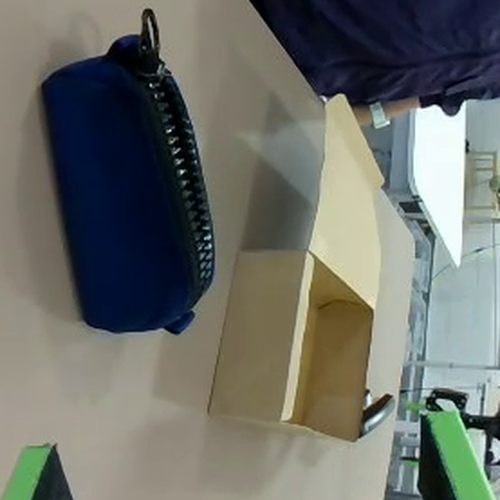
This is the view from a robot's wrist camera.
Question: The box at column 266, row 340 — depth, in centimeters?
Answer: I'd estimate 66.5 cm.

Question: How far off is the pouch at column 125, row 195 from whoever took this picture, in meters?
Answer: It's roughly 0.461 m from the lens.

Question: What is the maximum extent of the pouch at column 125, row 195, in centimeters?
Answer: About 20.5 cm.

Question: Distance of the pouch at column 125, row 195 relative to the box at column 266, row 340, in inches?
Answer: I'd say 10.4 in.

